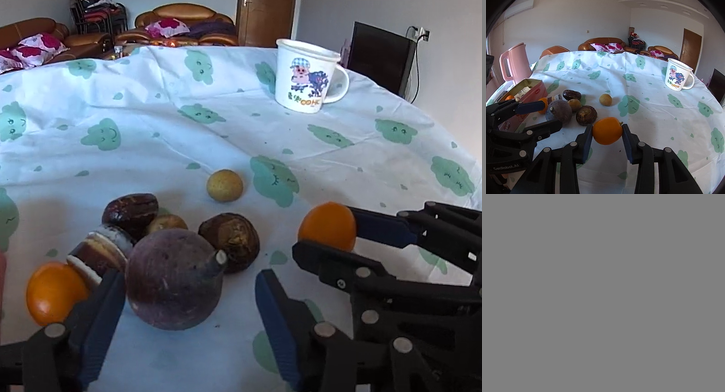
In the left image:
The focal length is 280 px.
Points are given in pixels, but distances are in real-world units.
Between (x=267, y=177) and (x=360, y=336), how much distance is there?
16.8cm

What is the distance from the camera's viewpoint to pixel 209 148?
0.267 metres

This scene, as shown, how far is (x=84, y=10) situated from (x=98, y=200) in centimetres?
424.9

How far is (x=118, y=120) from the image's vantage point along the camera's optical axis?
0.295 meters

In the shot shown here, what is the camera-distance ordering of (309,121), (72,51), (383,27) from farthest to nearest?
1. (72,51)
2. (383,27)
3. (309,121)

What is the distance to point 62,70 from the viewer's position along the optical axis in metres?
0.291

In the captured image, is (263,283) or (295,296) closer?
(263,283)

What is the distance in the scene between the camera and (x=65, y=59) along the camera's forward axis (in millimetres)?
2069

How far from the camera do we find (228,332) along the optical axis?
0.139m

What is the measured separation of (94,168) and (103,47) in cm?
340.2

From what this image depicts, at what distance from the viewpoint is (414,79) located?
1323mm

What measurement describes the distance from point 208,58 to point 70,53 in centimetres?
277.9

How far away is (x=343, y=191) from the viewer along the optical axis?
258mm

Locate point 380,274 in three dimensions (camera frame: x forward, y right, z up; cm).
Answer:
(11.4, 6.5, -3.4)

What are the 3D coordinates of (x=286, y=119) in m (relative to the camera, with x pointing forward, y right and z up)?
(0.372, 0.064, 0.105)

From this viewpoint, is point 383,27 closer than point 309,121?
No

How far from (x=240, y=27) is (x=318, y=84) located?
4.099 meters

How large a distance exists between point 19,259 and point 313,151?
0.300m

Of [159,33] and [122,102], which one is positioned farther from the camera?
[159,33]

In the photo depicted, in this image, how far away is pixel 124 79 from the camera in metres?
0.331

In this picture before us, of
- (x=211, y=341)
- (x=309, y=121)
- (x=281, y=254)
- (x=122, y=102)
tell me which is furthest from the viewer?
(x=309, y=121)

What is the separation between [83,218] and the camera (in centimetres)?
17.9

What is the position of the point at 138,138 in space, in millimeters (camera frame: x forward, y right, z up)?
(274, -106, 61)
